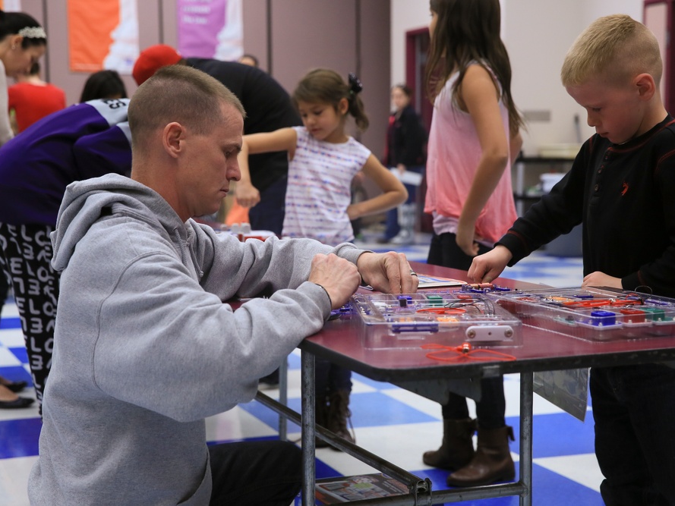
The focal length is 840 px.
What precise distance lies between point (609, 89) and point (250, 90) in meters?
2.17

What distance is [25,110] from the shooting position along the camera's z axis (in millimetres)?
4159

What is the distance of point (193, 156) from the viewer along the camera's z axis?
4.42 ft

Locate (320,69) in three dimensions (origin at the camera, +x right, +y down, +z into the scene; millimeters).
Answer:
(-60, -659, 3021)

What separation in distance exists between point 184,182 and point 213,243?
0.97 feet

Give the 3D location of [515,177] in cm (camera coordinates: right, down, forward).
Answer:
(190, -81, 898)

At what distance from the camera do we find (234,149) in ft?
4.54

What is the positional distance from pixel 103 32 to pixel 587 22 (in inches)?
207

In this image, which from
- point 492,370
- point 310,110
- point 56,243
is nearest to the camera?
point 492,370

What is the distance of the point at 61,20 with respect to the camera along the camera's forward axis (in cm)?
929

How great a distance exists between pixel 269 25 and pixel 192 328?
9700mm

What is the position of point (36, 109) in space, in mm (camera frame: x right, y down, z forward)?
(-1488, -709, 4181)

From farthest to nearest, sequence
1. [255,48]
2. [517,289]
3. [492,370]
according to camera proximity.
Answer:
[255,48]
[517,289]
[492,370]

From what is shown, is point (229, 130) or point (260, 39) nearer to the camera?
point (229, 130)

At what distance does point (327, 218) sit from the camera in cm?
290

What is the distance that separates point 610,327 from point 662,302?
20 centimetres

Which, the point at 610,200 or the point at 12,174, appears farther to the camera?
the point at 12,174

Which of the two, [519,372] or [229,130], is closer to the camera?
[519,372]

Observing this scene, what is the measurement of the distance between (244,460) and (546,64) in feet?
25.9

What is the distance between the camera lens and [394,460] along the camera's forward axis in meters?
2.59

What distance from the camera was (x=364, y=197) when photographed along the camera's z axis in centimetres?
1021

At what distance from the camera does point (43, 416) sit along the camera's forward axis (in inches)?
51.3

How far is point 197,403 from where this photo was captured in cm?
109
